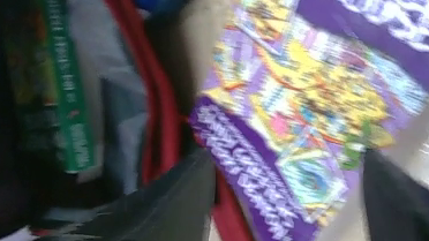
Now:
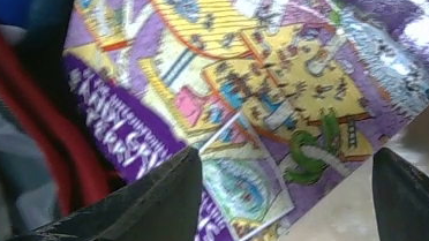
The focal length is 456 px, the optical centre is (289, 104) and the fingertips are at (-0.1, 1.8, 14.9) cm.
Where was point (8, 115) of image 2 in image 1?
[130, 60]
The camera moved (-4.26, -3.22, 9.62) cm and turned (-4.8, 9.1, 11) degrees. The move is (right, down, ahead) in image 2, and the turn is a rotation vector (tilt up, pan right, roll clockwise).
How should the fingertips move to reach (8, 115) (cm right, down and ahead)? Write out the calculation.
Match in image 1: (130, 60)
Lens distortion: small
With the camera's turn undone = (130, 60) rotated by (4.8, -9.1, -11) degrees = (32, 58)
Parallax in y = 58 - 115 = -57 px
Pixels from centre = 58 - 104 = -46 px
Depth = (focal length * move down - pixels from centre * move ahead) / parallax = (456 * (-3.22) - (-46) * 9.62) / (-57) = (-1468.32 - (-442.52)) / (-57) = -1025.8 / (-57) = 18.0 cm
Right of the camera: about -11.2 cm
Down from the camera: about 0.5 cm
Offset = (right, down, depth) - fingertips = (-11.2, 0.5, 18.0) - (-0.1, 1.8, 14.9) = (-11.1, -1.3, 3.1) cm
Between the fingers? no
